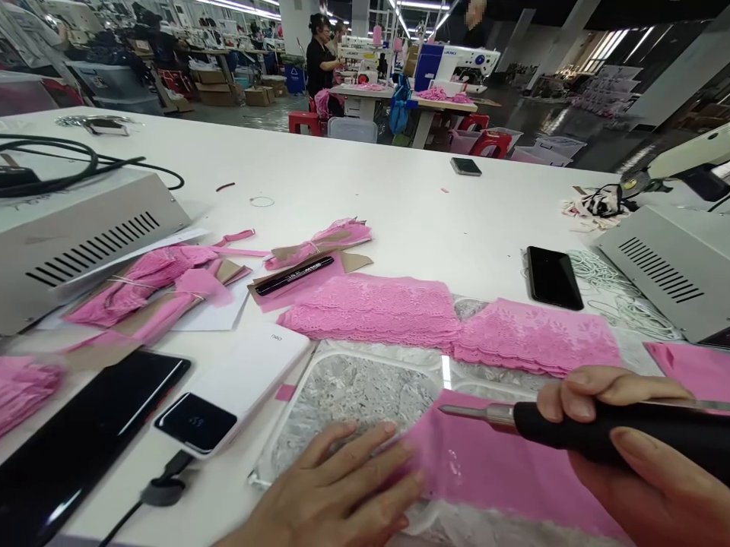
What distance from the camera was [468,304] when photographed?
352 millimetres

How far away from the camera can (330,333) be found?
0.28 meters

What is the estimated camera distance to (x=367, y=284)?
0.33 metres

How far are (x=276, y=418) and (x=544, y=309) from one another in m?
0.37

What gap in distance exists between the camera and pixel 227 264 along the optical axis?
0.36m

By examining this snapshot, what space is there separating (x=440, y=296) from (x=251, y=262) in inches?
11.81

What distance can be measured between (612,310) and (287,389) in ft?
1.69

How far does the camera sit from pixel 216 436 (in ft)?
0.65

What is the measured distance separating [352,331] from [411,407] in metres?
0.12

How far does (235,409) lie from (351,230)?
0.34 metres

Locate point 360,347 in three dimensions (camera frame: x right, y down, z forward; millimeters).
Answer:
(-5, 116, 283)

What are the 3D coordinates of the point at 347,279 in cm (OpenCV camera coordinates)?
(-2.5, 1.1, 34.0)

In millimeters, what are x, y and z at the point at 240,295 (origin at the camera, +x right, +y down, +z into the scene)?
(-172, 41, 333)

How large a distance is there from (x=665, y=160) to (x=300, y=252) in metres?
0.98

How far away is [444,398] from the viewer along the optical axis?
9.80 inches

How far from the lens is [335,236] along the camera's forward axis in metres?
0.41

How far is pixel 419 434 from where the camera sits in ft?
0.73

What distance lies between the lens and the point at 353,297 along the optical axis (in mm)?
311
